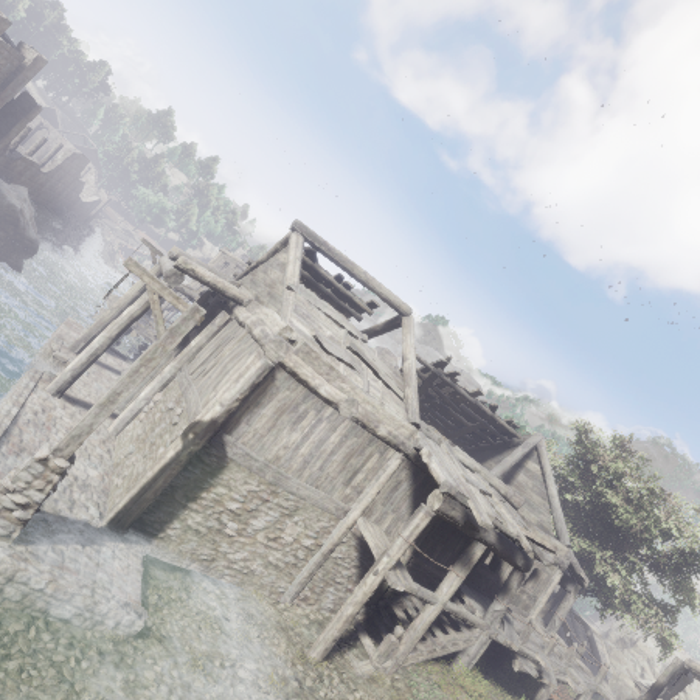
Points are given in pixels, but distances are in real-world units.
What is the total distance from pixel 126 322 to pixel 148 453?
4489 millimetres

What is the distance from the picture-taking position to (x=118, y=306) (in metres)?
19.3

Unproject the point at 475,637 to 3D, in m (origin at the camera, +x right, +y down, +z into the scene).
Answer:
(3.66, 8.32, 13.61)

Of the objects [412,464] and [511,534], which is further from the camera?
[412,464]

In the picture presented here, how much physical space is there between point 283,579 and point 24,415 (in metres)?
7.76

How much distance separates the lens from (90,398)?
16794 mm

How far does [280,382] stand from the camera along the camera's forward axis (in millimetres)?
12287

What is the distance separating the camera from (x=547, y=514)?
19.3m

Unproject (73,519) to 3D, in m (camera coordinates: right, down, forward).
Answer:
(-5.70, 3.58, 10.73)

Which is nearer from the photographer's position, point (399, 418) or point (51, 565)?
point (51, 565)

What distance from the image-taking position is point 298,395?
12529 millimetres

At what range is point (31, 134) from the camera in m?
66.6

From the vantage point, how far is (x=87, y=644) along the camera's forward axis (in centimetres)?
867

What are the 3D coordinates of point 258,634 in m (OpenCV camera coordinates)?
(-2.13, 6.80, 11.68)

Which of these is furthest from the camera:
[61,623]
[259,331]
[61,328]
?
[61,328]

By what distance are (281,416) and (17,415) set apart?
6.31 m

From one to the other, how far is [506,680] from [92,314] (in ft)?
108

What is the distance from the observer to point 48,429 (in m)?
13.2

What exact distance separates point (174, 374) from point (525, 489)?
14938 millimetres

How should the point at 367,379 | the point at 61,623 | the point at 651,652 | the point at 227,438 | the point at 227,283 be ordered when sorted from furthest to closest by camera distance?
the point at 651,652
the point at 227,283
the point at 367,379
the point at 227,438
the point at 61,623

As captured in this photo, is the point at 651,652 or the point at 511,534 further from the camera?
the point at 651,652

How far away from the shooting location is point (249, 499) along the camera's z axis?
41.2ft

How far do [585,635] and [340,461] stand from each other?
32310 millimetres
